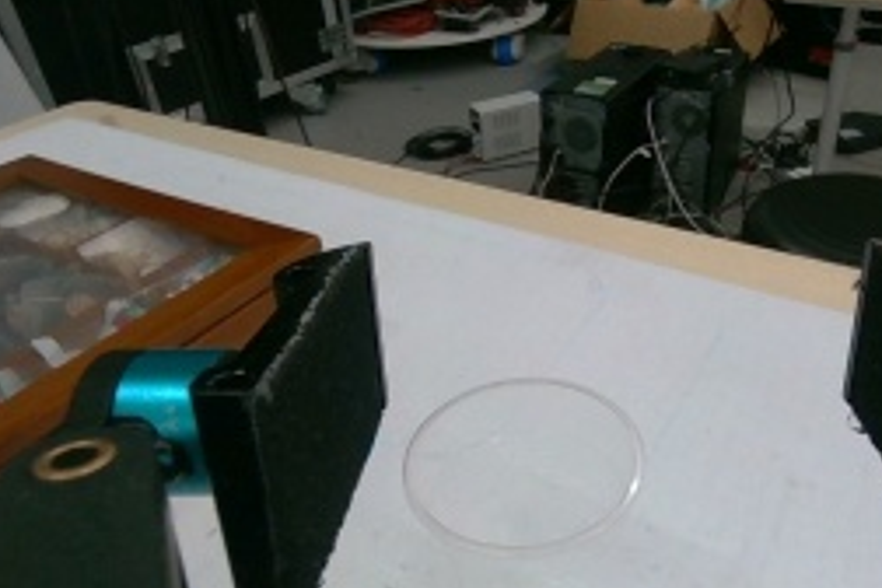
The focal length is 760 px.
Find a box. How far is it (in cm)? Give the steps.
Location: (635, 12)
Edge pixels: (575, 17), (771, 17)
Span in pixels = 771 − 575 = 196 px
Physical span ≈ 67.3 cm
Depth = focal length × physical span / span in pixels = 760 × 67.3 / 196 = 261.0 cm
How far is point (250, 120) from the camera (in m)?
1.633
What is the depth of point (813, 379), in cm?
39.0
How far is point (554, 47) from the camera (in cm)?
314.5
